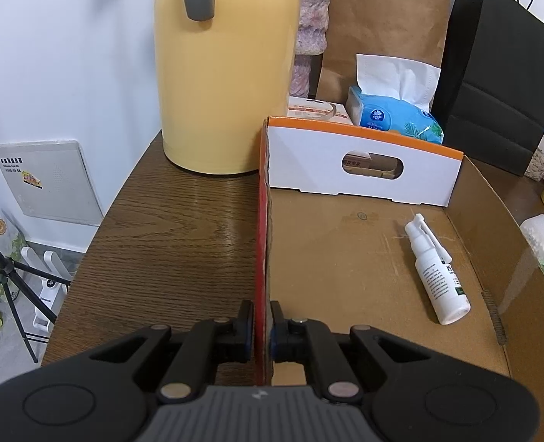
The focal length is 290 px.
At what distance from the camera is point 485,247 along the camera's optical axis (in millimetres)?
225

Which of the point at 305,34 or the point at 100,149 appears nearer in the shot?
the point at 305,34

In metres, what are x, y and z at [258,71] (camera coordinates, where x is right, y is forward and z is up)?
(-0.011, 0.225, 0.130)

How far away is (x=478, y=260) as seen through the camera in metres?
0.23

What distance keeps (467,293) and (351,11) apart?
1.389ft

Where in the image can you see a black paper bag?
(501, 80)

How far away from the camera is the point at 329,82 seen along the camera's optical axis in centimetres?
43.6

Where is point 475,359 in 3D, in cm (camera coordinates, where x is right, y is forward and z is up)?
(16.9, 17.1, -10.9)

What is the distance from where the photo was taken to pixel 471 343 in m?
0.18

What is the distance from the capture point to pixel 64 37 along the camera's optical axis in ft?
1.32

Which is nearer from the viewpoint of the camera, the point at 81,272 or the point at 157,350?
the point at 157,350

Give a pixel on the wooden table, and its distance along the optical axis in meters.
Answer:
(170, 256), 0.215 meters

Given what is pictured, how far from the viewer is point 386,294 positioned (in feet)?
0.69

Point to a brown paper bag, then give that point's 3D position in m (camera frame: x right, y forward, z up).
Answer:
(385, 30), at (0.182, 0.355, 0.304)

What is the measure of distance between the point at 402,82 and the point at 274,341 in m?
0.41

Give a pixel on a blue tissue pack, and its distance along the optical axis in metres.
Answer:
[393, 114], 0.346 metres

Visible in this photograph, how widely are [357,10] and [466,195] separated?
0.32 m

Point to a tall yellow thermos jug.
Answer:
[224, 76]

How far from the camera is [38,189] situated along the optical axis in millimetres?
698

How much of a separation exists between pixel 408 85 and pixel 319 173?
0.797 feet

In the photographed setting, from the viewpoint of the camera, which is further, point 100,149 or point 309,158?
point 100,149

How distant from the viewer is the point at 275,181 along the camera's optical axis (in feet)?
0.89
